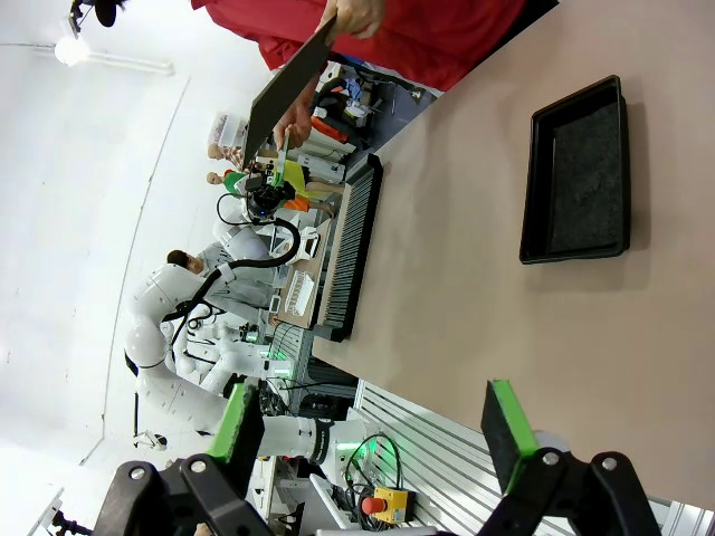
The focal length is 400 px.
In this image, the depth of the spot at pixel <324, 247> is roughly 211.8 centimeters.
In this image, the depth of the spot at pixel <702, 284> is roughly 23.1 centimeters.
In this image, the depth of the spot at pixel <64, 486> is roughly 290.8 centimeters.
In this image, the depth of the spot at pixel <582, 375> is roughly 33.3 centimeters.
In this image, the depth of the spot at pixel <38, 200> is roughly 410.4 centimeters.
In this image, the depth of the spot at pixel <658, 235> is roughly 28.1 centimeters.
